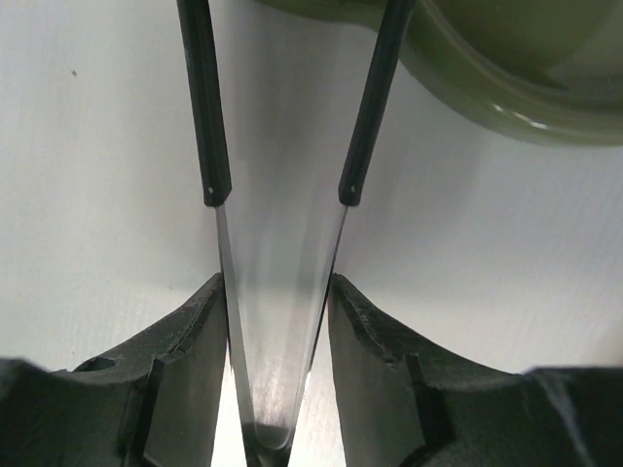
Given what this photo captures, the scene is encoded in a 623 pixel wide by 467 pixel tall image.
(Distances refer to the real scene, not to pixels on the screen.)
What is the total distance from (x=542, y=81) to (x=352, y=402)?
0.371ft

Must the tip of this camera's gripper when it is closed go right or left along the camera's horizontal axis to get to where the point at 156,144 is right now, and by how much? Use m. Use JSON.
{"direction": "left", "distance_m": 0.040}

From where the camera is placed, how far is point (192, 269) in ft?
0.48

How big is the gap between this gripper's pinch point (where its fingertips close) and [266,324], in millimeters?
19

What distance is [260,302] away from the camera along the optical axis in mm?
153

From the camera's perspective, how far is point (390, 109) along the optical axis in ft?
0.46

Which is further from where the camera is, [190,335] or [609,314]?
[609,314]

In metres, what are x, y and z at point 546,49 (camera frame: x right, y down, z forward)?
(0.071, -0.056, 0.132)

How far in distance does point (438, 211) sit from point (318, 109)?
55mm

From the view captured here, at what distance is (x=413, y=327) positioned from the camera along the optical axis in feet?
0.53

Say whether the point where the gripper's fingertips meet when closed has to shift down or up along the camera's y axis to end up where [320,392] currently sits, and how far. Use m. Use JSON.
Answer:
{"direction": "down", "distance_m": 0.045}

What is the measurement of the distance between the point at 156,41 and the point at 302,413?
0.472 feet

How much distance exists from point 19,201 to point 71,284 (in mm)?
33

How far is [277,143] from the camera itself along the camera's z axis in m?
0.14

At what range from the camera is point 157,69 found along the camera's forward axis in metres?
0.13

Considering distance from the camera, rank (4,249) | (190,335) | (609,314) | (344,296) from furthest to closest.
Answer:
(609,314) → (4,249) → (344,296) → (190,335)

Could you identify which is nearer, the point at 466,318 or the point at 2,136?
the point at 2,136

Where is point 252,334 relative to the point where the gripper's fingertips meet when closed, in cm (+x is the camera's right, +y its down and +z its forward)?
(-1.1, 2.1, 0.7)

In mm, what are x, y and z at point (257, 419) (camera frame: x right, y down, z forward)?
(-22, 74, 165)

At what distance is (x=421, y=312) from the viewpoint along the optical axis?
0.522ft

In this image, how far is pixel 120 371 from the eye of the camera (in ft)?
0.21

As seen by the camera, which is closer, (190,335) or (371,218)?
(190,335)

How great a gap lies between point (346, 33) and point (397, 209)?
6.0cm

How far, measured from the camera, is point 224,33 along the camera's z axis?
0.13 m

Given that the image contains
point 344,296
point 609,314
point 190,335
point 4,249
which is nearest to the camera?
point 190,335

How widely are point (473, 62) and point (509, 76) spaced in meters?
0.01

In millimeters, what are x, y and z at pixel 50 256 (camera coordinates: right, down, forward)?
(-93, 8, 142)
